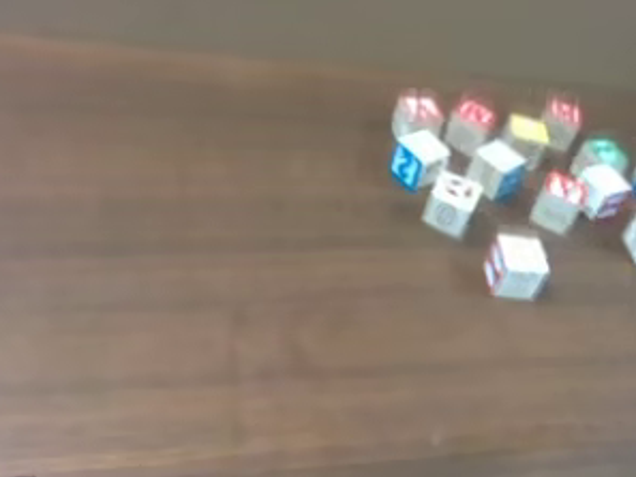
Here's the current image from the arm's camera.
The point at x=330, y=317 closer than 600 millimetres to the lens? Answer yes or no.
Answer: yes
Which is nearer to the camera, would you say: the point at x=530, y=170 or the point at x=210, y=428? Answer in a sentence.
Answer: It looks like the point at x=210, y=428 is nearer.
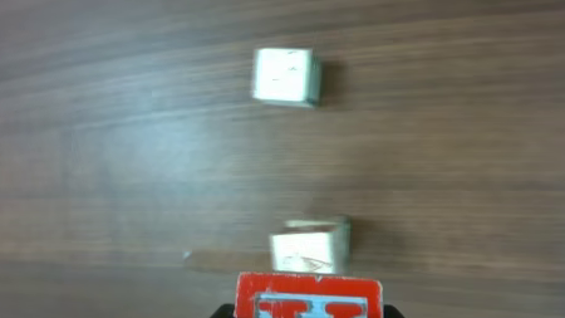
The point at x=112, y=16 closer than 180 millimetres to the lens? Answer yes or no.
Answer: no
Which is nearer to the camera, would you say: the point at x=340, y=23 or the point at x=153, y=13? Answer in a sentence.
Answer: It looks like the point at x=340, y=23 is nearer.
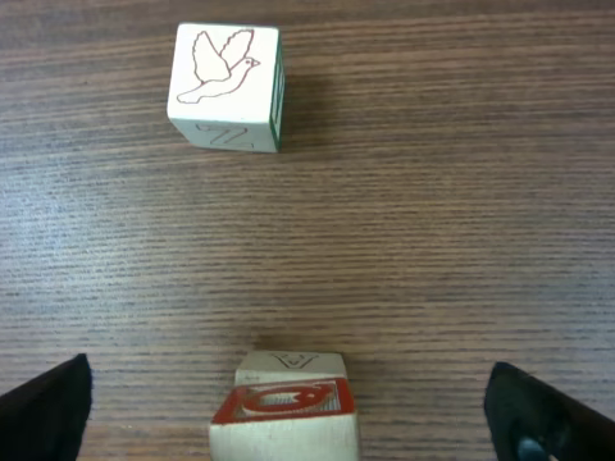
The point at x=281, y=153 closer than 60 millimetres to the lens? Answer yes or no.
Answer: no
